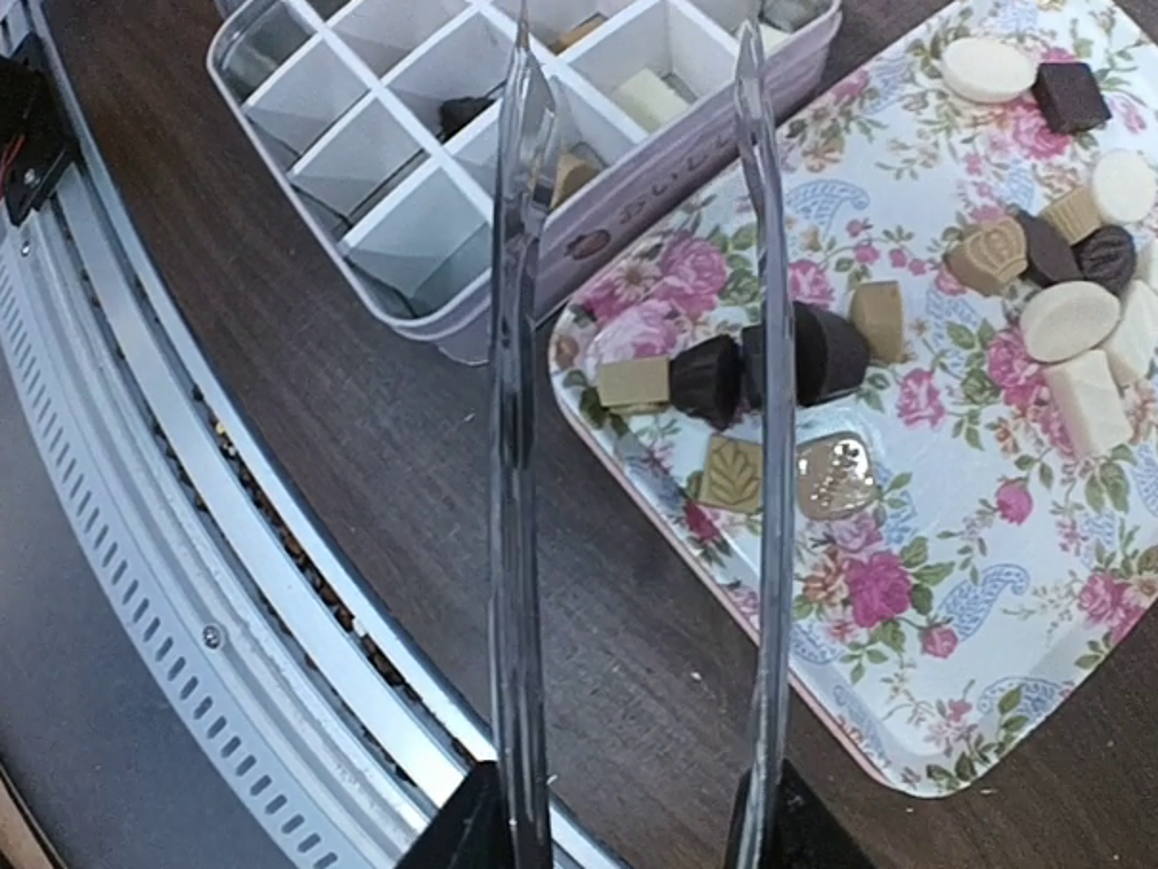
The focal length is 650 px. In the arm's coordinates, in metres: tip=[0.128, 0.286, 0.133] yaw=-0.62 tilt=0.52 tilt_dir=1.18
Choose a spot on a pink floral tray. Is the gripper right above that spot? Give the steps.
Pink floral tray: pixel (959, 607)
Spot straight below the gripper: (678, 633)
Error right in the picture ≈ 0.098 m
Error up in the picture ≈ 0.006 m
Picture right, in the arm's axes = (cos(yaw), sin(yaw)) = (cos(-0.62), sin(-0.62)) = (0.814, -0.581)
Picture up, in the arm's axes = (-sin(yaw), cos(yaw)) = (0.581, 0.814)
Move = error right × picture right + error up × picture up = 0.098 × (0.814, -0.581) + 0.006 × (0.581, 0.814) = (0.083, -0.052) m
Goal = tip + move = (0.128, 0.286) + (0.083, -0.052) = (0.211, 0.234) m
Length of the move = √(0.083² + (-0.052)²) = 0.098 m
Lined up (within 0.02 m)? 0.098 ≥ 0.02, so no
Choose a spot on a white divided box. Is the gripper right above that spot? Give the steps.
White divided box: pixel (389, 43)
Spot straight below the gripper: (678, 633)
Error right in the picture ≈ -0.106 m
Error up in the picture ≈ 0.228 m
Picture right, in the arm's axes = (cos(yaw), sin(yaw)) = (cos(-0.62), sin(-0.62)) = (0.814, -0.581)
Picture up, in the arm's axes = (-sin(yaw), cos(yaw)) = (0.581, 0.814)
Move = error right × picture right + error up × picture up = -0.106 × (0.814, -0.581) + 0.228 × (0.581, 0.814) = (0.046, 0.247) m
Goal = tip + move = (0.128, 0.286) + (0.046, 0.247) = (0.174, 0.533) m
Length of the move = √(0.046² + 0.247²) = 0.251 m
Lined up (within 0.02 m)? 0.251 ≥ 0.02, so no
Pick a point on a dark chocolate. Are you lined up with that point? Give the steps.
Dark chocolate: pixel (1068, 96)
Spot straight below the gripper: (678, 633)
Error right in the picture ≈ 0.159 m
Error up in the picture ≈ 0.190 m
Picture right, in the arm's axes = (cos(yaw), sin(yaw)) = (cos(-0.62), sin(-0.62)) = (0.814, -0.581)
Picture up, in the arm's axes = (-sin(yaw), cos(yaw)) = (0.581, 0.814)
Move = error right × picture right + error up × picture up = 0.159 × (0.814, -0.581) + 0.190 × (0.581, 0.814) = (0.240, 0.062) m
Goal = tip + move = (0.128, 0.286) + (0.240, 0.062) = (0.368, 0.348) m
Length of the move = √(0.240² + 0.062²) = 0.248 m
Lined up (within 0.02 m)? 0.248 ≥ 0.02, so no
